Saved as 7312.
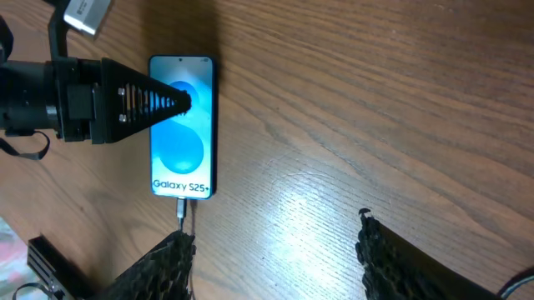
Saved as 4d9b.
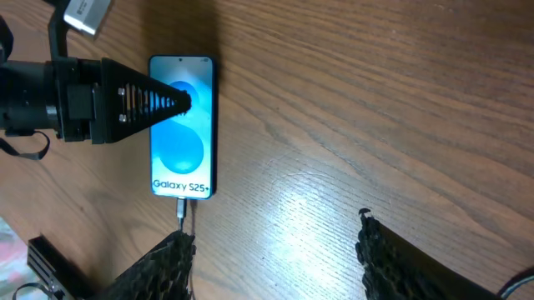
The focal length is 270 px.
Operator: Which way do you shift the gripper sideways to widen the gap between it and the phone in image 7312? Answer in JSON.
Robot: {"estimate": "right"}
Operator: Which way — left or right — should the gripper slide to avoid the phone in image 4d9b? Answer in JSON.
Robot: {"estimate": "right"}
